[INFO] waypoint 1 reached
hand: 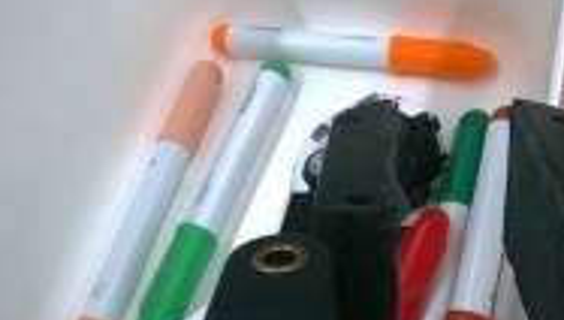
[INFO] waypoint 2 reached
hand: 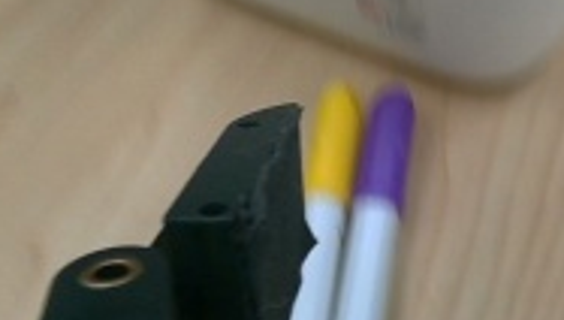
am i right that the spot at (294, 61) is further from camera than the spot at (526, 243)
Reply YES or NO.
YES

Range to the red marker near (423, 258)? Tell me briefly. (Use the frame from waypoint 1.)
The red marker near (423, 258) appears at a camera distance of 23.2 centimetres.

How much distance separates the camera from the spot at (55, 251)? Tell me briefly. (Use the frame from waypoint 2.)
In camera coordinates, the spot at (55, 251) has a depth of 23.9 centimetres.

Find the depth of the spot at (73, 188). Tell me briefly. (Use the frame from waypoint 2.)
The spot at (73, 188) appears at a camera distance of 25.3 centimetres.

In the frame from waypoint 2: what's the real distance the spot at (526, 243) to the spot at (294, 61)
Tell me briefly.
The distance from the spot at (526, 243) to the spot at (294, 61) is 11.6 centimetres.

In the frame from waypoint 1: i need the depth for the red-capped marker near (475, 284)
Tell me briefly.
From the lens, the red-capped marker near (475, 284) is about 22.4 centimetres away.

